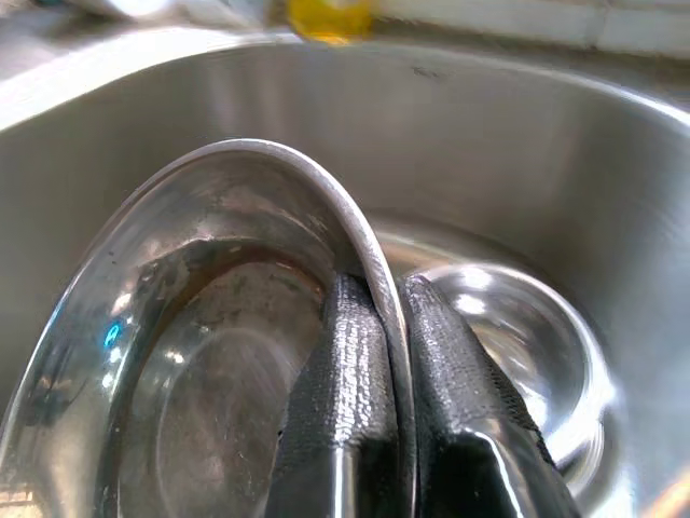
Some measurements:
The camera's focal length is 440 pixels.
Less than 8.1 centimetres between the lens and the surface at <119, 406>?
Nope
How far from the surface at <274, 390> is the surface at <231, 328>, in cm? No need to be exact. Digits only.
3
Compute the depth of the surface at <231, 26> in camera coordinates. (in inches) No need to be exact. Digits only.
15
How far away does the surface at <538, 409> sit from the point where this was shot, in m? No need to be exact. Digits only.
0.31
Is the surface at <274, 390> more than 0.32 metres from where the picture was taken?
Nope
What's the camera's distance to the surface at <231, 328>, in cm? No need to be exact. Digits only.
17
